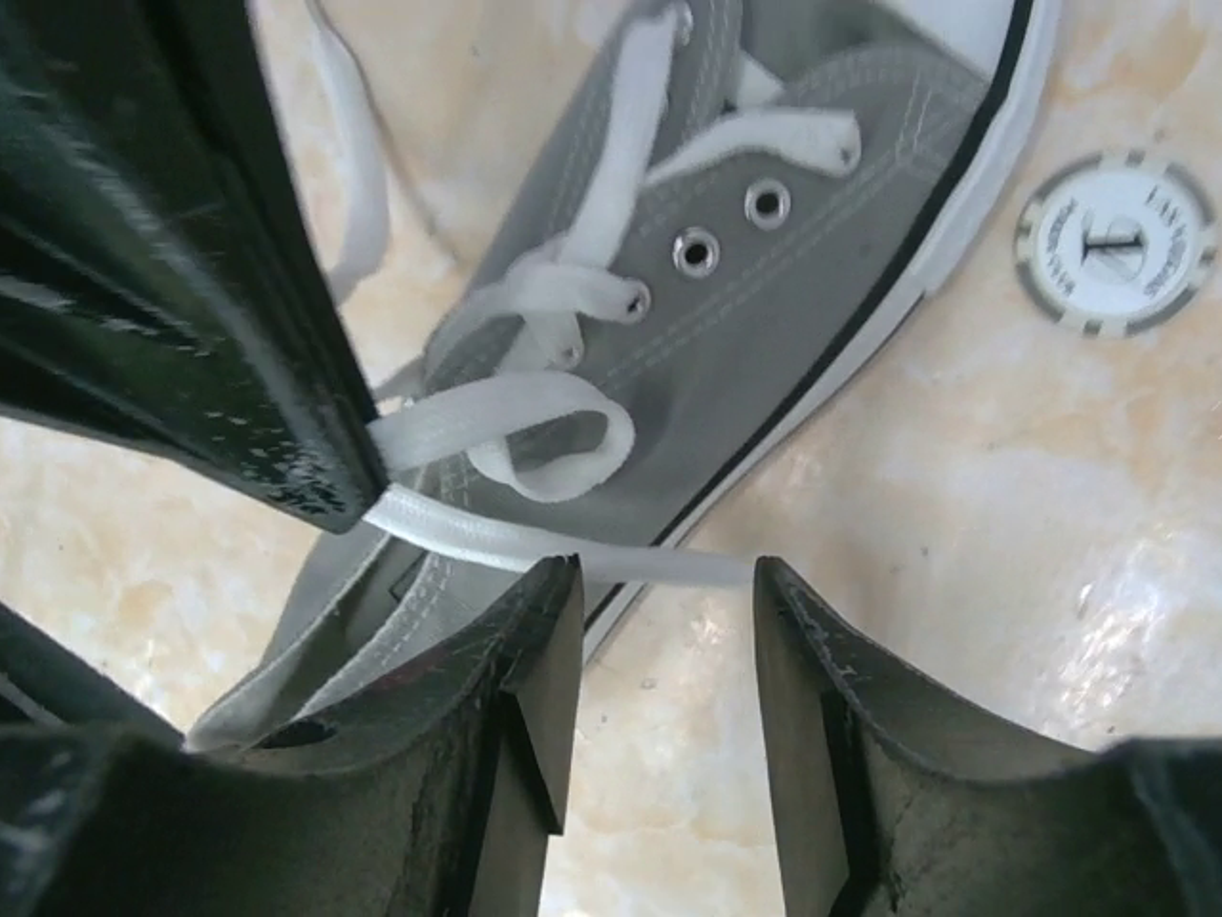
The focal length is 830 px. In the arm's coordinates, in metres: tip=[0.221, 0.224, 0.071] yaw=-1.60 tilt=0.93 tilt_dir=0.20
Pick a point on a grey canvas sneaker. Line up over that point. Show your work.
Grey canvas sneaker: pixel (758, 195)
Spot straight below the gripper: (704, 564)
Offset right in the image ~ 0.015 m
Offset up in the image ~ 0.072 m
Image right, in the arm's axes = (cos(yaw), sin(yaw)) = (cos(-1.60), sin(-1.60)) = (-0.029, -1.000)
Image up, in the arm's axes = (-sin(yaw), cos(yaw)) = (1.000, -0.029)
Move = offset right * image right + offset up * image up = 0.015 * (-0.029, -1.000) + 0.072 * (1.000, -0.029) = (0.072, -0.017) m
New position = tip + move = (0.221, 0.224) + (0.072, -0.017) = (0.293, 0.207) m
Length of the move = sqrt(0.072**2 + (-0.017)**2) = 0.074 m
Already lined up (within 0.02 m)? 0.074 >= 0.02, so no
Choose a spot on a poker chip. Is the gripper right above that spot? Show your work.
Poker chip: pixel (1119, 220)
Spot straight below the gripper: (704, 564)
Offset right in the image ~ 0.087 m
Offset up in the image ~ 0.076 m
Image right, in the arm's axes = (cos(yaw), sin(yaw)) = (cos(-1.60), sin(-1.60)) = (-0.029, -1.000)
Image up, in the arm's axes = (-sin(yaw), cos(yaw)) = (1.000, -0.029)
Move = offset right * image right + offset up * image up = 0.087 * (-0.029, -1.000) + 0.076 * (1.000, -0.029) = (0.073, -0.089) m
New position = tip + move = (0.221, 0.224) + (0.073, -0.089) = (0.294, 0.135) m
Length of the move = sqrt(0.073**2 + (-0.089)**2) = 0.115 m
Lined up (within 0.02 m)? 0.115 >= 0.02, so no
